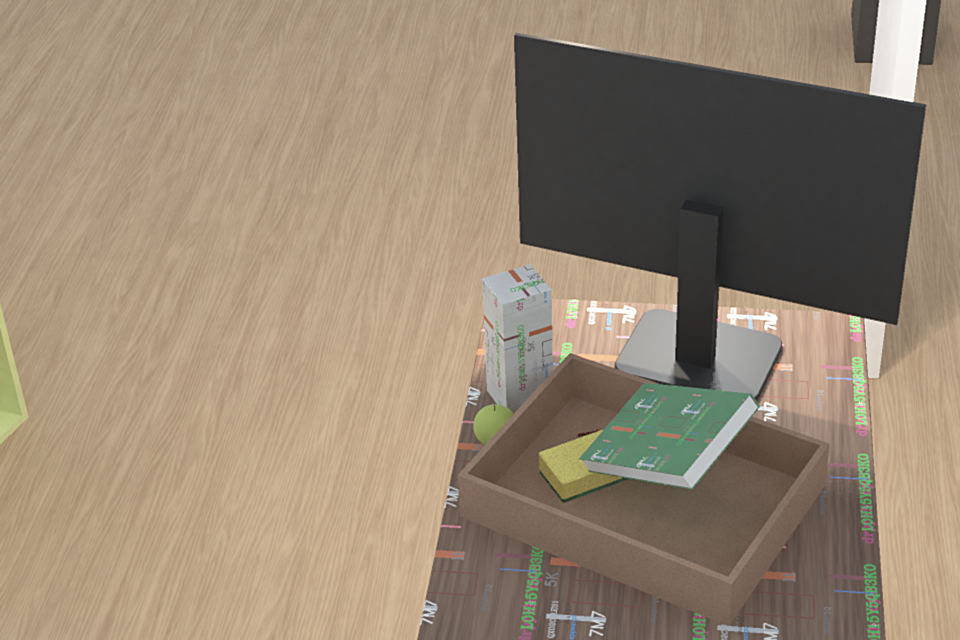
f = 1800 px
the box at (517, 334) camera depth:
8.2 ft
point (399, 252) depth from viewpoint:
14.6 ft
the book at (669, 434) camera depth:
7.7 ft
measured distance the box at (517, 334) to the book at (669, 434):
1.0 ft
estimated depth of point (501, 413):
8.2 ft
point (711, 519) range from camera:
7.9 ft
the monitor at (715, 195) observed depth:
8.2 ft
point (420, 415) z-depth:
13.0 ft
